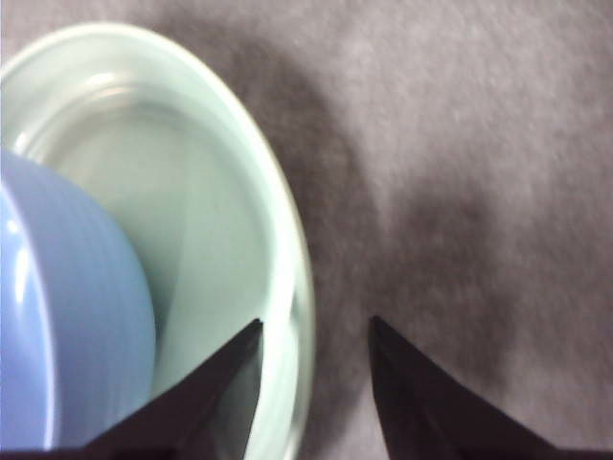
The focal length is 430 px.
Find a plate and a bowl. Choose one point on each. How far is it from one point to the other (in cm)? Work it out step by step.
Plate: at (109, 104), depth ≈ 16.9 cm
Bowl: at (79, 330), depth ≈ 10.8 cm
Offset across the image ≈ 7.6 cm
Depth offset = 16.9 − 10.8 = 6.1 cm
Straight-line distance = √(offset across the image² + depth offset²) = √(7.6² + 6.1²) = 9.7 cm
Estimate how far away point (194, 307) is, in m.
0.15
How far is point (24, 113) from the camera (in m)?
0.18
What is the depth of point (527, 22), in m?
0.11
